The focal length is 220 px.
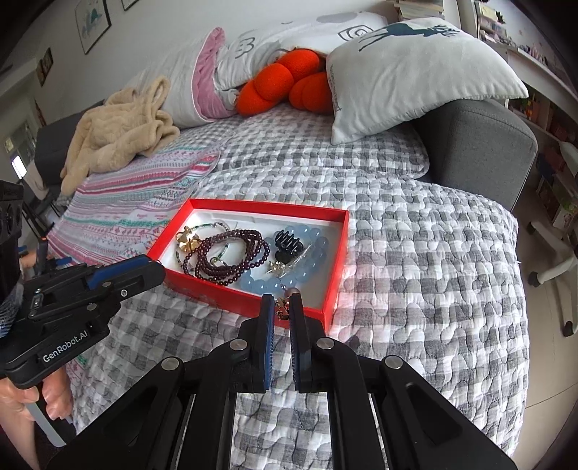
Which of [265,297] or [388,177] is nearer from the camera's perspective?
[265,297]

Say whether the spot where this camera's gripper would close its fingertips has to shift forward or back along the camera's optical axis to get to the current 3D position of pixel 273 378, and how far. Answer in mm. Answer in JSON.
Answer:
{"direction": "forward", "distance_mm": 26}

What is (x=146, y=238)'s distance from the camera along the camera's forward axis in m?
0.357

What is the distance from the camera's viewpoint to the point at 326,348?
0.245ft

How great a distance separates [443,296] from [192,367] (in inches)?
8.14

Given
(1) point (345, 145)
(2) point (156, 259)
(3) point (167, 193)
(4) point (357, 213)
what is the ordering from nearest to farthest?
(2) point (156, 259)
(4) point (357, 213)
(1) point (345, 145)
(3) point (167, 193)

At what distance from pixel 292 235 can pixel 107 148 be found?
0.994m

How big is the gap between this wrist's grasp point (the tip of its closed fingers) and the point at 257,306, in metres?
0.034

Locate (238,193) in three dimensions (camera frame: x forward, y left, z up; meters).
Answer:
(0.319, 0.065, 0.074)

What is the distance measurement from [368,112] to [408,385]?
39.0 centimetres

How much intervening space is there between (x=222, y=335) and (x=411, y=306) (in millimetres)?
174

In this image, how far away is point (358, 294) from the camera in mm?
188

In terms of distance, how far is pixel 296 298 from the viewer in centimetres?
11.4

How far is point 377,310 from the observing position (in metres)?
0.175

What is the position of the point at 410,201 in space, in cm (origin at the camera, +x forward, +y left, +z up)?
(24.8, -16.3, 5.4)

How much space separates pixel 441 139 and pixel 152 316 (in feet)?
1.573

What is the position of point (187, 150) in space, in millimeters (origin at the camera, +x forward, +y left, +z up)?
(594, 291, 287)

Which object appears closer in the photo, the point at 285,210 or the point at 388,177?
the point at 285,210

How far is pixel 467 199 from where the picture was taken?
227mm

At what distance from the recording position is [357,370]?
0.062 metres

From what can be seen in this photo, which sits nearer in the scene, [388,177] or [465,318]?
[465,318]

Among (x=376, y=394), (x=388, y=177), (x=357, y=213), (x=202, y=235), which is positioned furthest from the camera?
(x=388, y=177)

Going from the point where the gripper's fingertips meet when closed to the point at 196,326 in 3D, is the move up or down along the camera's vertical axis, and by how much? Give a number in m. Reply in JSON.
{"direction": "down", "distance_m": 0.045}

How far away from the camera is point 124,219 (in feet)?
1.450

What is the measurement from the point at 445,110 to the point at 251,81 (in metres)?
0.584

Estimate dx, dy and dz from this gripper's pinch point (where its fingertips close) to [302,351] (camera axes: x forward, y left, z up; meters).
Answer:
(-0.054, -0.006, -0.003)

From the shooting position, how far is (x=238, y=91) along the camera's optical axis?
70.8 cm
